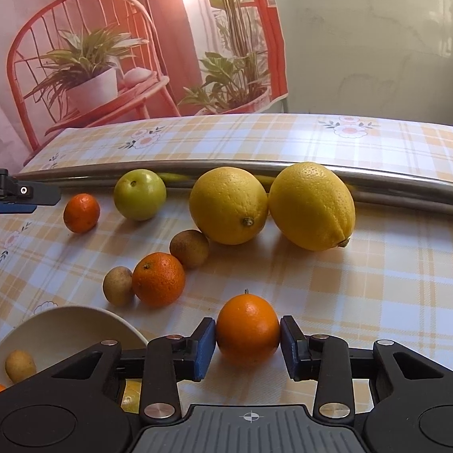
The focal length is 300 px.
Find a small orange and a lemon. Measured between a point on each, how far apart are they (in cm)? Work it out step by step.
Small orange: pixel (158, 276), depth ≈ 18.7 cm
Lemon: pixel (311, 204), depth ≈ 17.7 cm
Gap in the image plane ≈ 10.6 cm
Depth gap = 18.7 - 17.7 = 1.0 cm
Distance = √(gap in the image plane² + depth gap²) = √(10.6² + 1.0²) = 10.6 cm
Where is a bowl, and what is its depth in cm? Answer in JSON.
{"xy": [52, 336], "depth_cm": 18.4}
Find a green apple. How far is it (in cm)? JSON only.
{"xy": [140, 191], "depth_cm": 23.9}
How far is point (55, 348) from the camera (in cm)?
18.4
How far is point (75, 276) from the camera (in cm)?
23.9
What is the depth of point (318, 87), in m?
1.124
